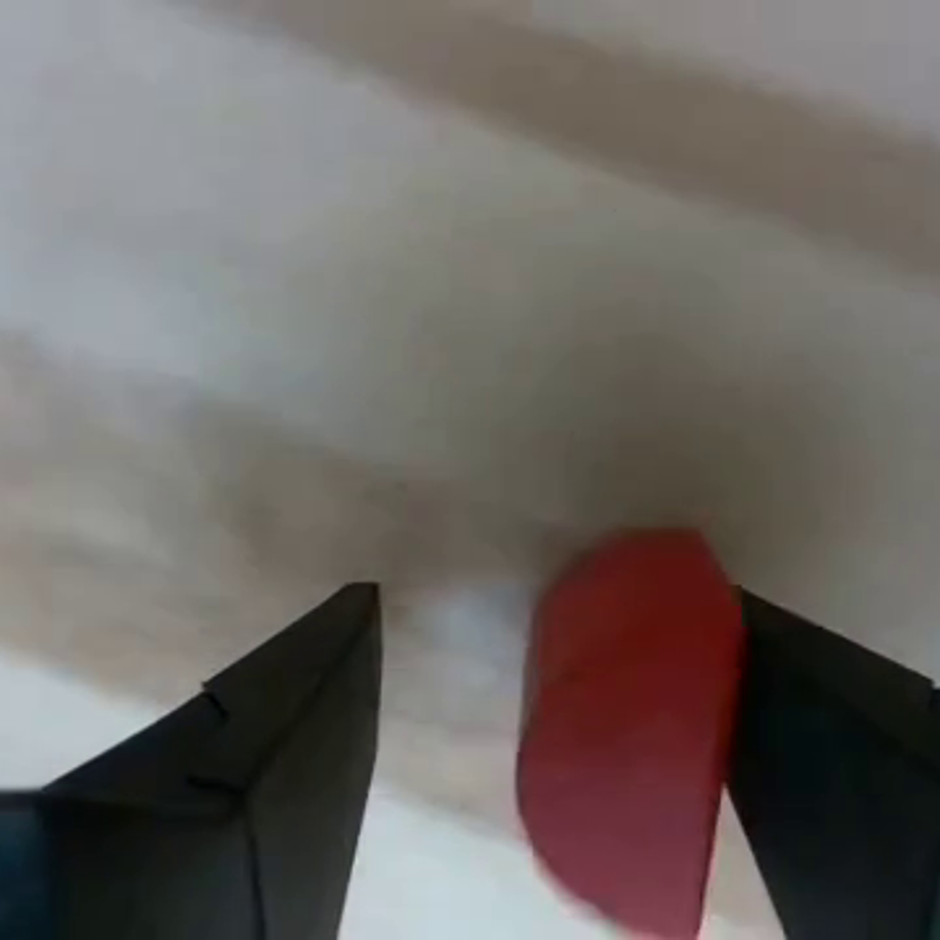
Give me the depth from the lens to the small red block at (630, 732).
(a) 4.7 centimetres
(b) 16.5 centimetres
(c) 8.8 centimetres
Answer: (c)
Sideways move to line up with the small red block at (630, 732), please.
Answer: Right 0.8 centimetres.
